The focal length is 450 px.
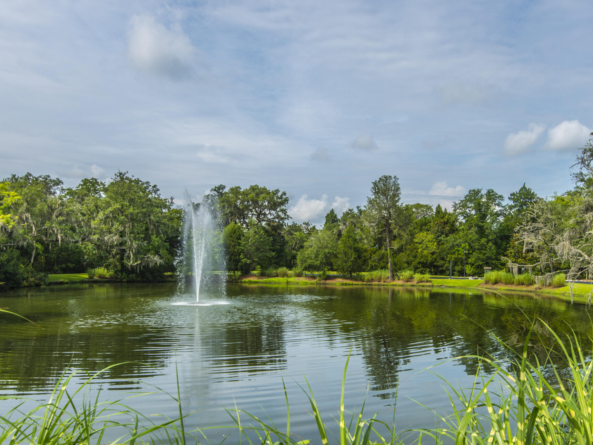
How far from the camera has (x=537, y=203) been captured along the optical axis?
3368cm

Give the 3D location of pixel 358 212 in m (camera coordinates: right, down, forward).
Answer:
(9.32, -1.09, 67.52)

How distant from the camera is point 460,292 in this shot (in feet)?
94.2

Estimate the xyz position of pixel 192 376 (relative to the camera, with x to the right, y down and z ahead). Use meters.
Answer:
(-1.93, 2.89, 8.25)

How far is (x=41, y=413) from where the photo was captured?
227 inches

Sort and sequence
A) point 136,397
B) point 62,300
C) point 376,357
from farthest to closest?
point 62,300
point 376,357
point 136,397

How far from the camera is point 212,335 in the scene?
42.4 feet

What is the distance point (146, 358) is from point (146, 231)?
41.6 m

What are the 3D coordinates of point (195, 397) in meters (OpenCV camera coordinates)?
(-1.58, 2.76, 6.88)

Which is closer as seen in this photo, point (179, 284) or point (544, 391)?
point (544, 391)

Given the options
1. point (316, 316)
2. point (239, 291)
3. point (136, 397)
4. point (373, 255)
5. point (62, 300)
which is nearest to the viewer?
point (136, 397)

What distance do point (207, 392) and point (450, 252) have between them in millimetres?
40306

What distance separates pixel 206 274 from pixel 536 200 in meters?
34.1

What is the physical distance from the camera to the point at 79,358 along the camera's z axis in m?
9.36

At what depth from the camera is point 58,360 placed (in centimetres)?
922

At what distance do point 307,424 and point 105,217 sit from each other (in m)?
43.3

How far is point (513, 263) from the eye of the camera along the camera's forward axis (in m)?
24.0

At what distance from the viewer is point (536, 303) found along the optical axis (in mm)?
20458

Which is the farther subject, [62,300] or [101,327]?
[62,300]

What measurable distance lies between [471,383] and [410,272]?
35.4 meters

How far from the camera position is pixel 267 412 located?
6.13 m

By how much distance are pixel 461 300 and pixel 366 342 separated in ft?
43.5

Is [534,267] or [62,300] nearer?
[62,300]
